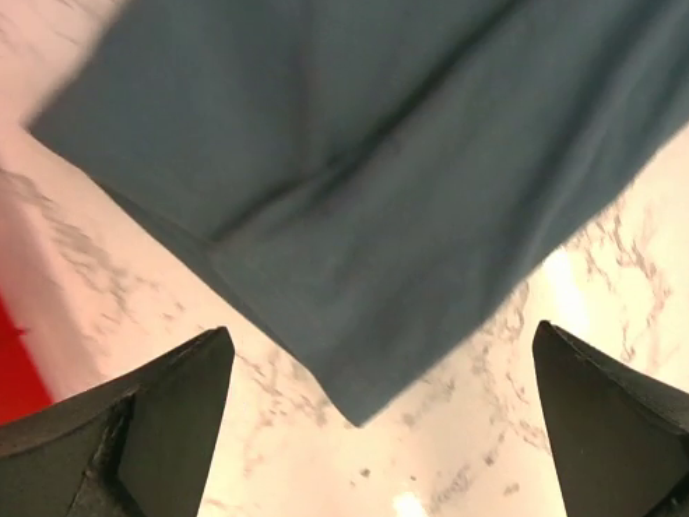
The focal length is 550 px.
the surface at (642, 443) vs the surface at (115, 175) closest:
surface at (642, 443)
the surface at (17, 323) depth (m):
0.285
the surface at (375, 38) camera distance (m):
0.245
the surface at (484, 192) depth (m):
0.264
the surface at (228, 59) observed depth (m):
0.249
